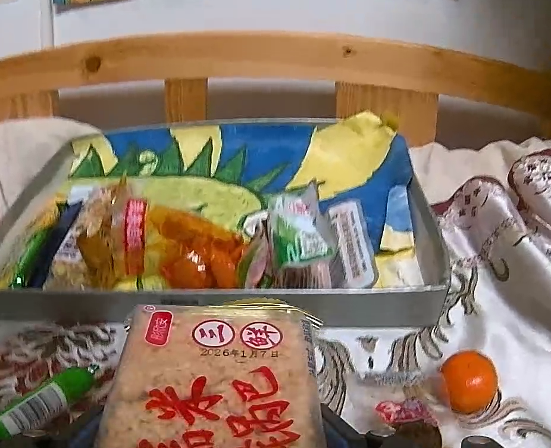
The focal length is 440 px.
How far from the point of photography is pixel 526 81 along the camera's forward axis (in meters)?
0.46

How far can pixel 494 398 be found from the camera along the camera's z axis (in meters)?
0.21

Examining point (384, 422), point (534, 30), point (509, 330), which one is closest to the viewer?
point (384, 422)

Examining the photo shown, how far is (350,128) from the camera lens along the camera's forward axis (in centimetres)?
45.1

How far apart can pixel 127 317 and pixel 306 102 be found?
0.32 m

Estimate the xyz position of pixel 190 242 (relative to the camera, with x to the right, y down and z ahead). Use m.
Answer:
(-0.057, 0.012, 0.297)

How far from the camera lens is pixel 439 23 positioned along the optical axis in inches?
19.94

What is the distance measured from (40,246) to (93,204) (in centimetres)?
5.8

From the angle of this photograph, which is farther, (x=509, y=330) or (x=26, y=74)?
(x=26, y=74)

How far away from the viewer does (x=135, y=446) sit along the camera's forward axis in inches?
4.02

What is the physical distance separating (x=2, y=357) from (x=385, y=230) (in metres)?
0.29

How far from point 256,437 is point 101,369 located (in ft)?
0.54

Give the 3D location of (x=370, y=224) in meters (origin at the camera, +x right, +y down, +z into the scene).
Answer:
(0.077, -0.001, 0.359)

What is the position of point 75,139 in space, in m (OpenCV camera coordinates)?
(-0.222, -0.104, 0.468)

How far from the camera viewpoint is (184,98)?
483mm

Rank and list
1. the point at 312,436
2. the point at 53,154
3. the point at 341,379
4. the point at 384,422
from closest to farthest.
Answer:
the point at 312,436, the point at 384,422, the point at 341,379, the point at 53,154

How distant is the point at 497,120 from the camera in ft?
1.60

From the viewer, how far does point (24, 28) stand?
0.51 m

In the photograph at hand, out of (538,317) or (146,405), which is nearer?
(146,405)

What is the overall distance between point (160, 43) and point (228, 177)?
18.0cm

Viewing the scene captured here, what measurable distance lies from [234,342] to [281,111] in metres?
0.39

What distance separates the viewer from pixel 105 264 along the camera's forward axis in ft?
0.92
